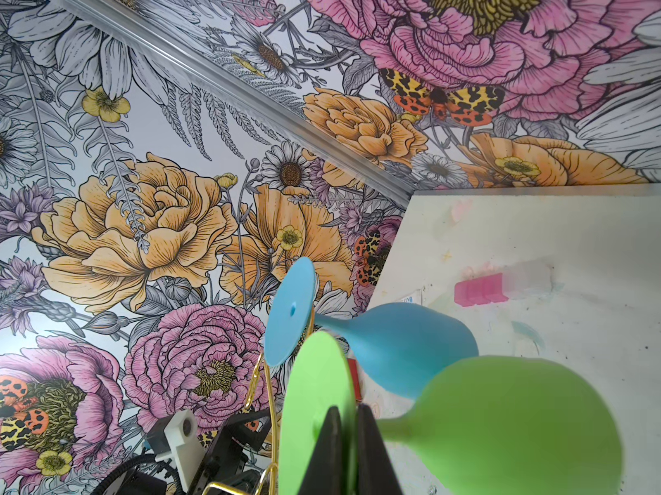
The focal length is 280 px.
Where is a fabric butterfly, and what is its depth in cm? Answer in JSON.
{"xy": [467, 104], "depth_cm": 35.3}
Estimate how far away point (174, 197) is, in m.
0.585
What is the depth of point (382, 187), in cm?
75.5
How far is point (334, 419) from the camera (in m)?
0.084
